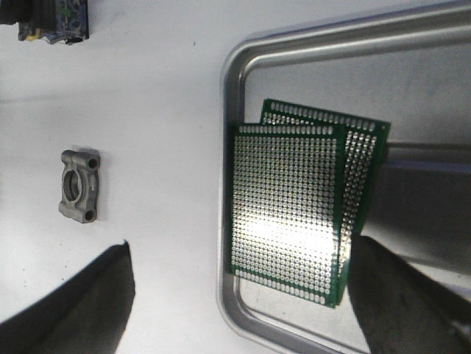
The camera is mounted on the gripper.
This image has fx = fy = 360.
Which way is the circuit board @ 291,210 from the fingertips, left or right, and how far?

right by 2.4 centimeters

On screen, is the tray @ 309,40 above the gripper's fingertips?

yep

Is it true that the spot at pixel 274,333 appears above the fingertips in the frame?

nope

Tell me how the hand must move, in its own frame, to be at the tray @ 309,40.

right by 3.0 centimeters, up by 6.7 centimeters and forward by 7.1 centimeters

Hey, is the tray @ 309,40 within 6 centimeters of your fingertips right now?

nope

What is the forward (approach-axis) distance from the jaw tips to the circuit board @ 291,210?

~5.6 centimeters

